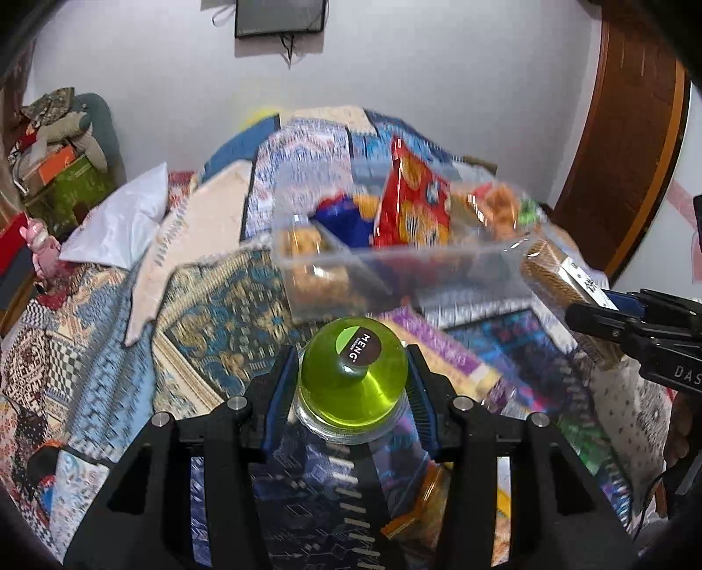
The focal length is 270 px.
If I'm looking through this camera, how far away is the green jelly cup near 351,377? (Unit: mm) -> roughly 94 mm
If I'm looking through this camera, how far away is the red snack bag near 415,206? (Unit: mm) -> roughly 204 mm
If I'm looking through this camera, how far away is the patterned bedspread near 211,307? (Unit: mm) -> roughly 218 mm
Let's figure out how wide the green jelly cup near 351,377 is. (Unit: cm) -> roughly 4.2 cm
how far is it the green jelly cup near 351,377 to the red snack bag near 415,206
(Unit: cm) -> roughly 15.4 cm
